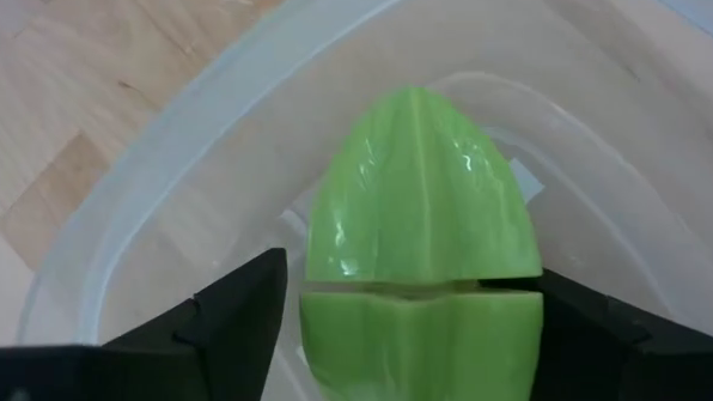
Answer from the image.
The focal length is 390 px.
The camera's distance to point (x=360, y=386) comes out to 8 centimetres.
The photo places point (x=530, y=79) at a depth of 10 centimetres.
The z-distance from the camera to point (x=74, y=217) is 12 centimetres.
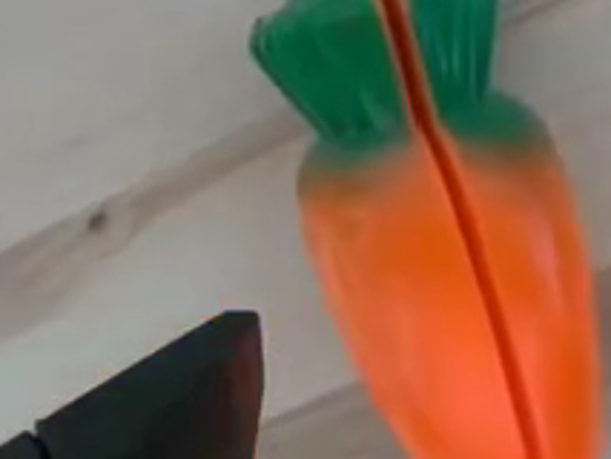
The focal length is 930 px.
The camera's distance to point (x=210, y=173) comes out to 16 centimetres.
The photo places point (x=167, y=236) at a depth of 16 centimetres.
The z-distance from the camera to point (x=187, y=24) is 15 centimetres.
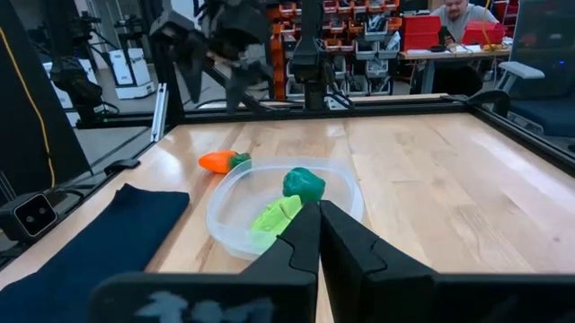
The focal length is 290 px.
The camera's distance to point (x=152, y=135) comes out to 69 centimetres.
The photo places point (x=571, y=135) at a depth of 175 centimetres.
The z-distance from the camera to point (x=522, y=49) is 209 centimetres.
